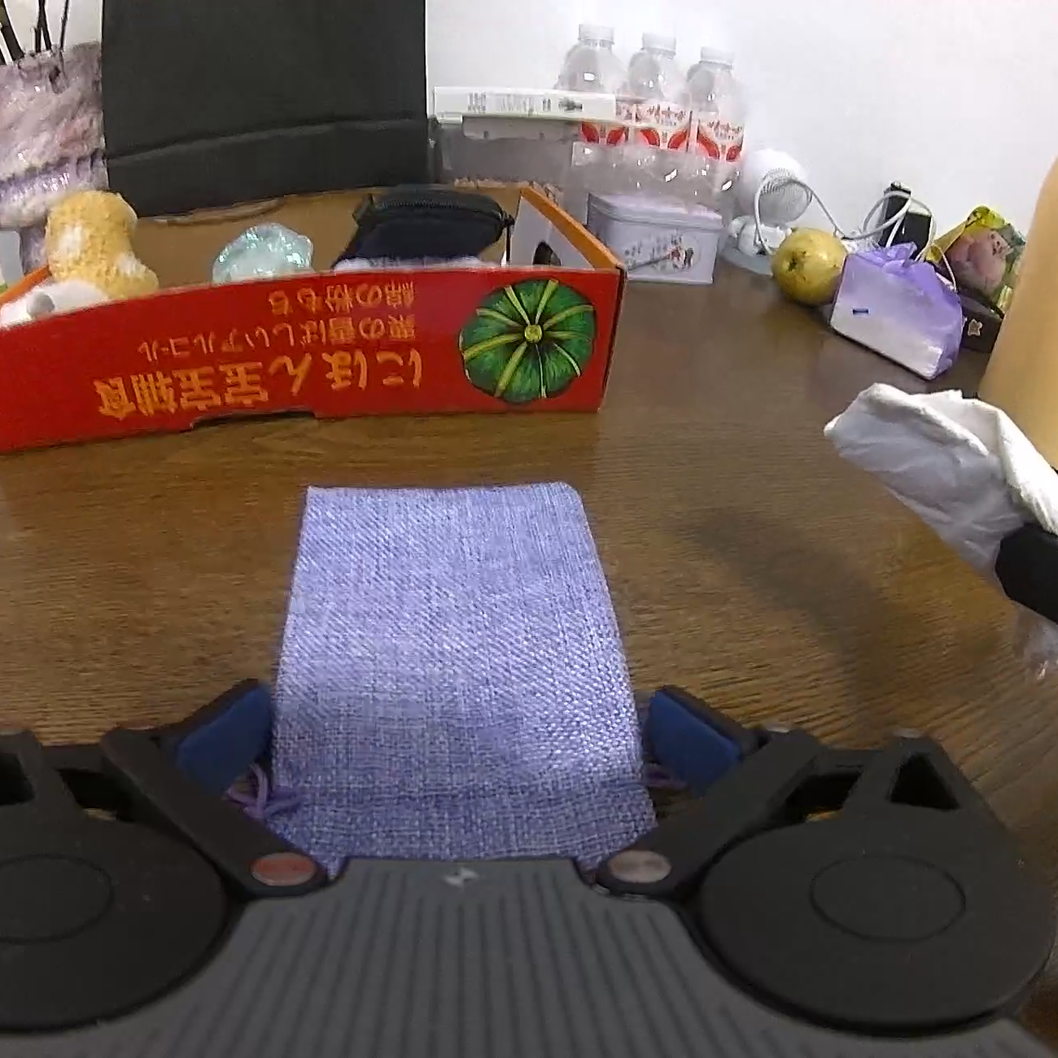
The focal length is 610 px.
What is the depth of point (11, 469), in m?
0.245
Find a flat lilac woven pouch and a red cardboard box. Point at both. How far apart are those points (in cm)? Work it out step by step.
Flat lilac woven pouch: at (451, 619), depth ≈ 17.6 cm
Red cardboard box: at (304, 383), depth ≈ 25.1 cm
Gap across the image ≈ 11.2 cm
Depth gap = 25.1 - 17.6 = 7.5 cm
Total distance = √(gap across the image² + depth gap²) = √(11.2² + 7.5²) = 13.5 cm
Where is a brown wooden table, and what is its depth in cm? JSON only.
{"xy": [60, 587], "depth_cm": 18.8}
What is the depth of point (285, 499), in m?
0.226
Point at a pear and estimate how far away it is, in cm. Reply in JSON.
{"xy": [809, 261], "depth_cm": 40.5}
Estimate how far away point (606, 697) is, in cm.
15.4
